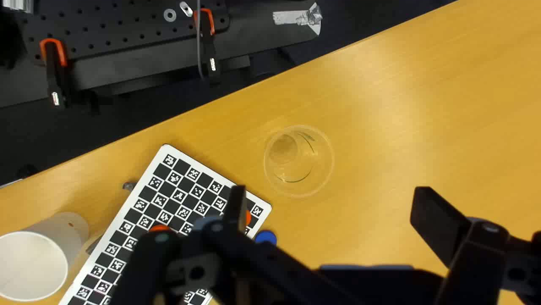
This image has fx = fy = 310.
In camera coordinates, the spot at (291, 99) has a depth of 491 mm.
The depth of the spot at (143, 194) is 459 mm.
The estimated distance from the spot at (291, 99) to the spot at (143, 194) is 267 mm.
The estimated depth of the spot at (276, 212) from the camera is 520 mm.
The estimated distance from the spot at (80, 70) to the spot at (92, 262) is 294 mm.
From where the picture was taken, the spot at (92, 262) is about 462 mm away.
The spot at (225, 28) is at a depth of 499 mm.
